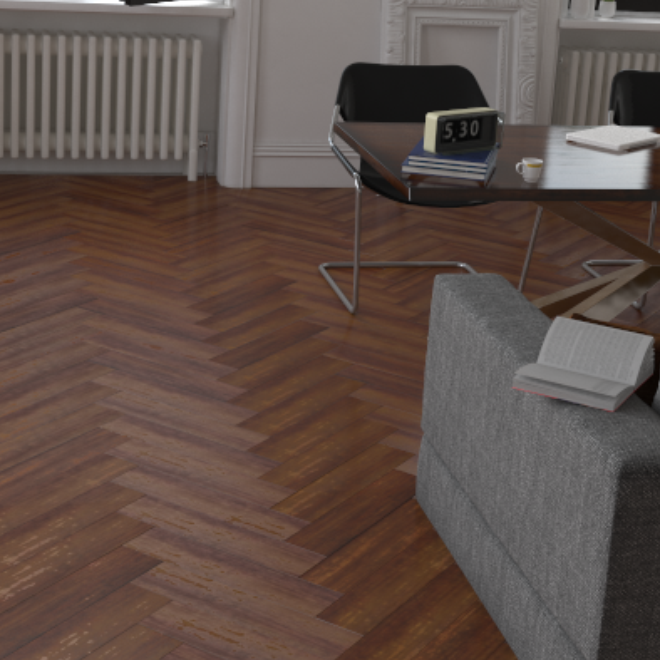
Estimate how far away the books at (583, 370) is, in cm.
320.6
